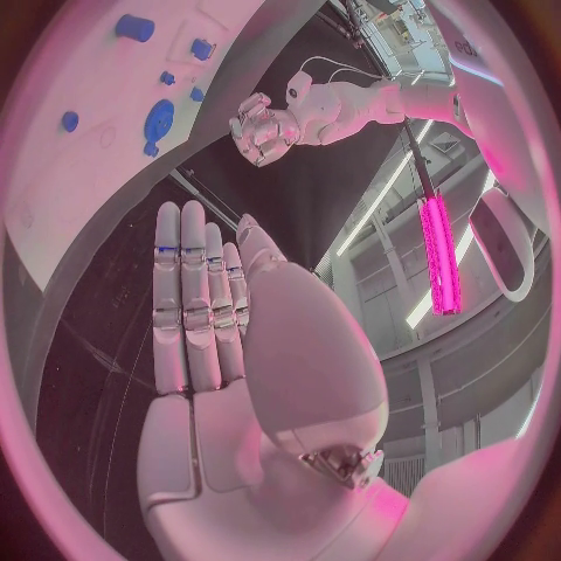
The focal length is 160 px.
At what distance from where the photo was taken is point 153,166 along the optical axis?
234 millimetres

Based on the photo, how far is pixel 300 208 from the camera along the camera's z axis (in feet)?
3.950

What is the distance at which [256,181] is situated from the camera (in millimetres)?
1054

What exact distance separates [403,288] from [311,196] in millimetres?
1704

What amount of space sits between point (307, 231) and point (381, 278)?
191.3 centimetres

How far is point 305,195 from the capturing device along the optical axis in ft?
3.813

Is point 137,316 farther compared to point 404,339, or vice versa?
point 404,339

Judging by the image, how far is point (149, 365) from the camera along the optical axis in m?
0.543

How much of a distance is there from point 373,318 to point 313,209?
6.188 ft

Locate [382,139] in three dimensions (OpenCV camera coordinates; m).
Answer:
(0.967, -1.011, 1.003)

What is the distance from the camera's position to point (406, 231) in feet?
7.316

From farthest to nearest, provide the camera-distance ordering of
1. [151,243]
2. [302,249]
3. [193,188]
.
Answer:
[302,249]
[193,188]
[151,243]

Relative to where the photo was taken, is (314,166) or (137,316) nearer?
(137,316)

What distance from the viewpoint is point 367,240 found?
282.5 centimetres

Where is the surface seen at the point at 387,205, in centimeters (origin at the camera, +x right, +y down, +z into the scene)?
(234.9, -125.6, 266.4)

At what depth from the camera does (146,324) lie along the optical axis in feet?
1.892

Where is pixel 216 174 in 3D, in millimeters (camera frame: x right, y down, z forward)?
(-412, -595, 975)

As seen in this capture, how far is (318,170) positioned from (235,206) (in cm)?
67.4

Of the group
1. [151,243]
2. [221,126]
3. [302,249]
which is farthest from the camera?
[302,249]

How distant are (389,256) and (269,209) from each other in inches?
79.26

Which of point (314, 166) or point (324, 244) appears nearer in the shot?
point (314, 166)

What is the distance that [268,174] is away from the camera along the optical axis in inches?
41.17

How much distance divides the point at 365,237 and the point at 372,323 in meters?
1.451
